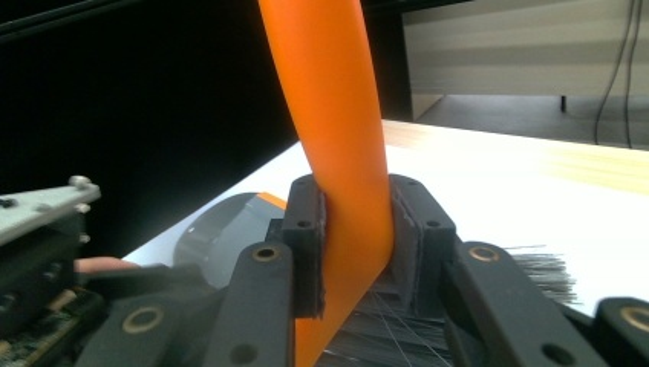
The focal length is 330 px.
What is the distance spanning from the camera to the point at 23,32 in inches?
30.45

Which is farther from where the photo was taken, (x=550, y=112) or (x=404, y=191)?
(x=550, y=112)

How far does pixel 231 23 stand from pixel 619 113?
5.114ft

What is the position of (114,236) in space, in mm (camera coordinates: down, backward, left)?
(153, -964, 611)

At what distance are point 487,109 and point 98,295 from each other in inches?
76.72

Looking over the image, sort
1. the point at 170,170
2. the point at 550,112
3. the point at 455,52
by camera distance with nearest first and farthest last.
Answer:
the point at 170,170, the point at 455,52, the point at 550,112

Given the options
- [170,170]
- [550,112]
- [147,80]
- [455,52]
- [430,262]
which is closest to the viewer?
[430,262]

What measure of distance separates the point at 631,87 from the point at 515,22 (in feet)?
1.383

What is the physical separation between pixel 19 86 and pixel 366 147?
1.037 metres

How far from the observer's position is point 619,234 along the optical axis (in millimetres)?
251

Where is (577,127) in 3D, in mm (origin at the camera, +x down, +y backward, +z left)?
(-239, -1397, -1080)

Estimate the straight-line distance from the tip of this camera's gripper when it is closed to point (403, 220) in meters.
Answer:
0.031

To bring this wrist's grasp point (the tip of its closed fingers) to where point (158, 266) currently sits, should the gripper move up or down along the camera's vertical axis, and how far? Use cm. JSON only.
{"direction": "down", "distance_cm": 3.5}

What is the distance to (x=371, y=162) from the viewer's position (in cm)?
8.4

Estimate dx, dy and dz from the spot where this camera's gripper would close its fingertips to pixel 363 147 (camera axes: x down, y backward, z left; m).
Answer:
(-0.017, 0.030, -0.001)

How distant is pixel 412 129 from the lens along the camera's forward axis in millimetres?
525

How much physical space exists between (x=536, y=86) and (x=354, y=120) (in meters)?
1.449

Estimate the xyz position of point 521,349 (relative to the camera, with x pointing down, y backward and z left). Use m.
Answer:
(0.023, -0.046, -0.027)

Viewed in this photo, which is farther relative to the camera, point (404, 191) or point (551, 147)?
point (551, 147)

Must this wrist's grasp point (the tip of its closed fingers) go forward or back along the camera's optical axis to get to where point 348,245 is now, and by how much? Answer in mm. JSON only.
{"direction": "back", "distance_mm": 24}

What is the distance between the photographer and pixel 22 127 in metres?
0.802

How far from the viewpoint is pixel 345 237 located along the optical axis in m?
0.088

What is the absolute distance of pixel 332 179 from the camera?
83 millimetres

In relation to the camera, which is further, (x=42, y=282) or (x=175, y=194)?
(x=175, y=194)

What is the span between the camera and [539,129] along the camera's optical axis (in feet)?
4.862

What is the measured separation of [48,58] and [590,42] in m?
1.560

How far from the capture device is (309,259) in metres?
0.073
